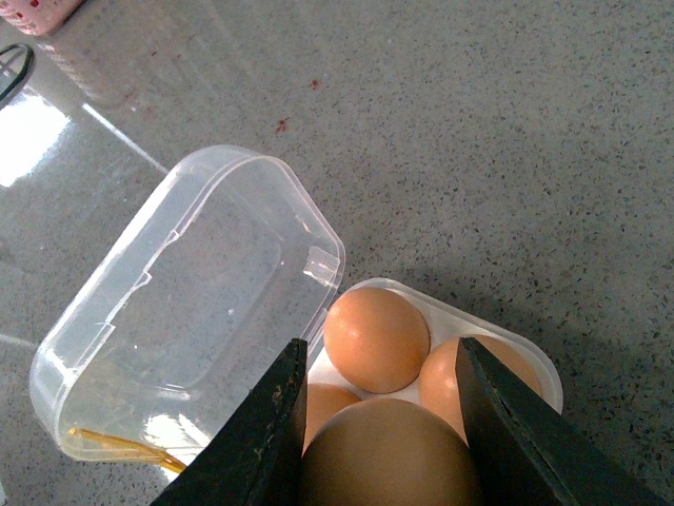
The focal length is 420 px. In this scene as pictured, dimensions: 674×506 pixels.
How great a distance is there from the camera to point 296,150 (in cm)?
31.0

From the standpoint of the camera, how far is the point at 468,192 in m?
0.23

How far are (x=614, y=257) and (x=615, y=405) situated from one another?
6.2 cm

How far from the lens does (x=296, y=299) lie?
0.24m

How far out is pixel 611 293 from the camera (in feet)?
0.57

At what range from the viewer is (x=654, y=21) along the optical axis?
0.23m

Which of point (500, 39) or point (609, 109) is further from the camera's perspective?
point (500, 39)

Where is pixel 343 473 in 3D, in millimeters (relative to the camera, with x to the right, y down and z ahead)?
(1, 39, 76)

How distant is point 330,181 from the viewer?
0.28 meters

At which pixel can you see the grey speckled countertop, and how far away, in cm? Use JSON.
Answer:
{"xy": [506, 138], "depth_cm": 23.3}

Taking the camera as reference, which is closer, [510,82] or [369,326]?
[369,326]

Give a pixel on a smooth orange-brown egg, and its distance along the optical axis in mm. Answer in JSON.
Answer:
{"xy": [390, 454], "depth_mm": 76}

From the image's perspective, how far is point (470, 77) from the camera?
0.871 feet

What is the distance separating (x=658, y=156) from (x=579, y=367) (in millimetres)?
107

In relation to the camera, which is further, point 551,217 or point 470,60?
point 470,60

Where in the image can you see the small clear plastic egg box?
[453, 312]

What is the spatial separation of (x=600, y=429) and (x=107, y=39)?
75.7cm

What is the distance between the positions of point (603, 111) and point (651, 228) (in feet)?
0.24

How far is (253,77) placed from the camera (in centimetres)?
38.7

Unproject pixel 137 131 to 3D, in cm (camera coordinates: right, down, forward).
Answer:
(-21.4, -13.5, 44.3)
